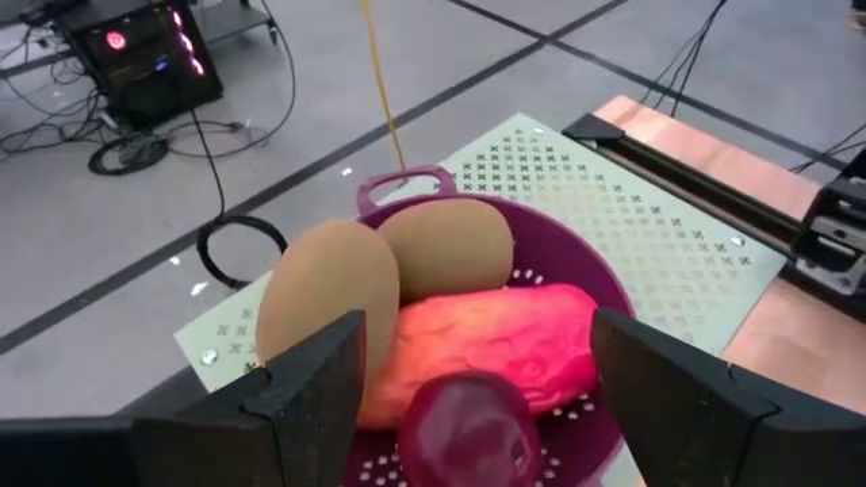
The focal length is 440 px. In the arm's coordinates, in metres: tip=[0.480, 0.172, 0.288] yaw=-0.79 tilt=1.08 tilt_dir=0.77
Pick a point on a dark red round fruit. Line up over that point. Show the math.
Dark red round fruit: at (466, 426)
Going straight down, the gripper lands at: (465, 390)
Gap right in the picture: about 0.000 m
Gap up in the picture: about -0.011 m
Picture right, in the arm's axes = (cos(yaw), sin(yaw)) = (cos(-0.79), sin(-0.79)) = (0.704, -0.710)
Picture up, in the arm's axes = (-sin(yaw), cos(yaw)) = (0.710, 0.704)
Move = gap right * picture right + gap up * picture up = 0.000 * (0.704, -0.710) + (-0.011) * (0.710, 0.704) = (-0.008, -0.008) m
Target = tip + move = (0.480, 0.172) + (-0.008, -0.008) = (0.472, 0.164) m
Distance to move = sqrt((-0.008)^2 + (-0.008)^2) = 0.011 m
Already lined up (within 0.02 m)? 0.011 < 0.02, so yes
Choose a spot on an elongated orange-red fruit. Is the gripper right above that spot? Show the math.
Elongated orange-red fruit: at (508, 337)
Going straight down, the gripper lands at: (465, 390)
Gap right in the picture: about 0.019 m
Gap up in the picture: about 0.030 m
Picture right, in the arm's axes = (cos(yaw), sin(yaw)) = (cos(-0.79), sin(-0.79)) = (0.704, -0.710)
Picture up, in the arm's axes = (-sin(yaw), cos(yaw)) = (0.710, 0.704)
Move = gap right * picture right + gap up * picture up = 0.019 * (0.704, -0.710) + 0.030 * (0.710, 0.704) = (0.035, 0.008) m
Target = tip + move = (0.480, 0.172) + (0.035, 0.008) = (0.515, 0.180) m
Distance to move = sqrt(0.035^2 + 0.008^2) = 0.036 m
Lined up (within 0.02 m)? 0.036 >= 0.02, so no
